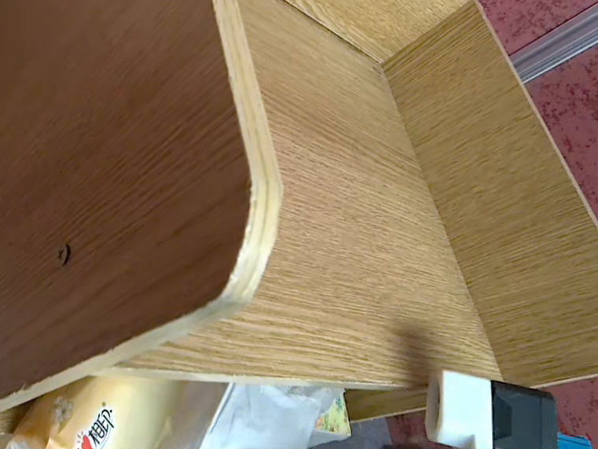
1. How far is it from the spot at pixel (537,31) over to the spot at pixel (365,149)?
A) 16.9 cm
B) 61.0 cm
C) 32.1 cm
B
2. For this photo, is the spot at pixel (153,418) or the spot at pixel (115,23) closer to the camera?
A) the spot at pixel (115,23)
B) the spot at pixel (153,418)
A
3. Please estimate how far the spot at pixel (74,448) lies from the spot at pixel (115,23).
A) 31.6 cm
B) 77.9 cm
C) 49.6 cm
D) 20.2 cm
D
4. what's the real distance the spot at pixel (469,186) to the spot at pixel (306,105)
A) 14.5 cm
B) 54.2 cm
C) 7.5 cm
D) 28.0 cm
A
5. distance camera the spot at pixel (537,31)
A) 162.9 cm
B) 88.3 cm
B
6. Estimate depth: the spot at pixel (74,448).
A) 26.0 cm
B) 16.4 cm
A
